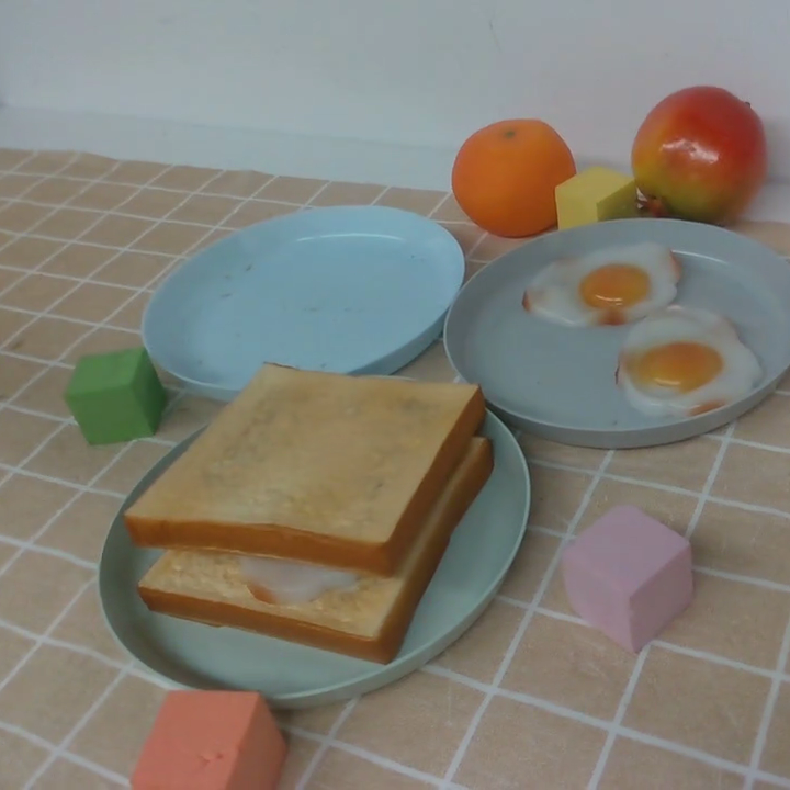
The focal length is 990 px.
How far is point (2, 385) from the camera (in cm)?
57.4
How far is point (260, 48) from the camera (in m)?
0.74
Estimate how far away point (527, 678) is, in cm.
37.4
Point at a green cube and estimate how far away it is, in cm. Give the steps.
Location: (116, 398)
Edge pixels: (67, 404), (162, 389)
Size in the image = √((162 - 67)² + (404 - 389)²) = 96 px
Real size ≈ 4.7 cm
Depth = focal length · real size / size in the image = 990 · 4.7 / 96 = 48.5 cm
